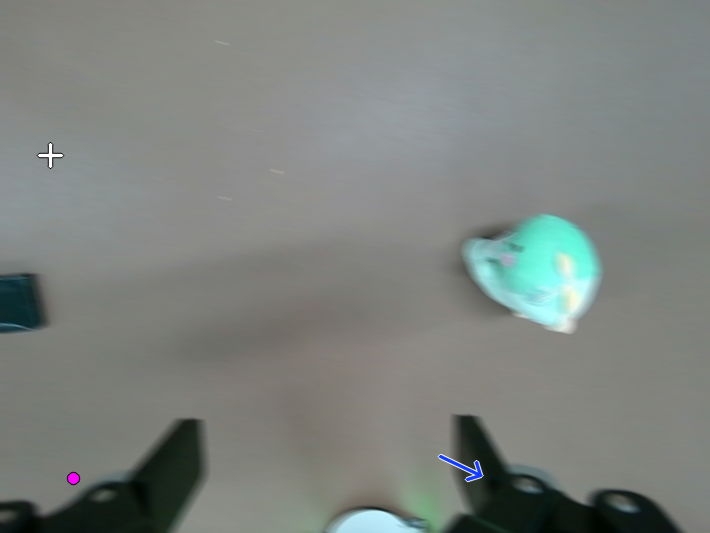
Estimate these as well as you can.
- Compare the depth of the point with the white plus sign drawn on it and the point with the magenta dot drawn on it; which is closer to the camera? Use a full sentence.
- For the point with the white plus sign drawn on it versus the point with the magenta dot drawn on it, closer to the camera is the point with the white plus sign drawn on it.
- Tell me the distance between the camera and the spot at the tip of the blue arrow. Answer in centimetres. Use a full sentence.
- From where the picture was taken, the spot at the tip of the blue arrow is about 11.7 cm away.
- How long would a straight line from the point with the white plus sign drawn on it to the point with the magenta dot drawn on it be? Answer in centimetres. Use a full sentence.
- Measured in 3D, the distance from the point with the white plus sign drawn on it to the point with the magenta dot drawn on it is 51.8 cm.
